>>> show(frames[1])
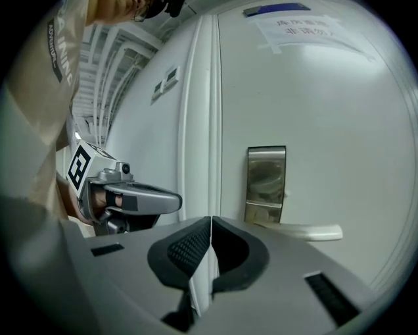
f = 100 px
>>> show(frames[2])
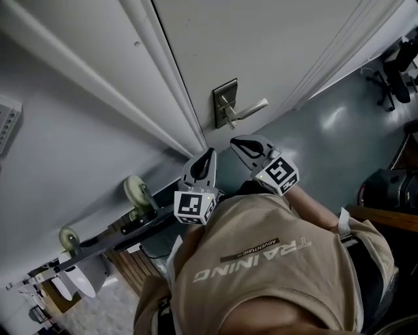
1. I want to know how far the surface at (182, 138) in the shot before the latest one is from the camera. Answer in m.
Around 0.242 m.
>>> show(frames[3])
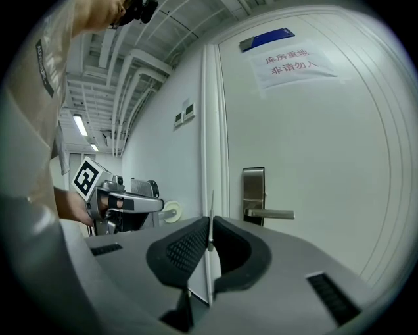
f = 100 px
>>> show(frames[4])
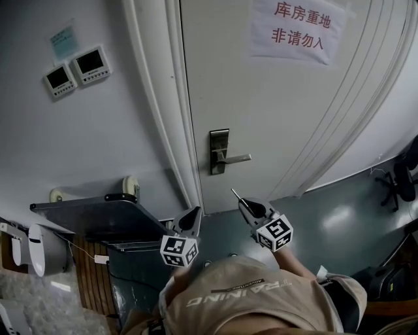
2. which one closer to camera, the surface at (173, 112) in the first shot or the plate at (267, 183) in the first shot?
The plate at (267, 183) in the first shot.
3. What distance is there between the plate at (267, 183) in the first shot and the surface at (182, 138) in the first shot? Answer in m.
Around 0.214 m.
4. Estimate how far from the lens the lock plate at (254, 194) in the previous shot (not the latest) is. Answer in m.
Around 0.291 m.
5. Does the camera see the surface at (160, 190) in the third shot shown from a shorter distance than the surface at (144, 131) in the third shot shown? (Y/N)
Y.
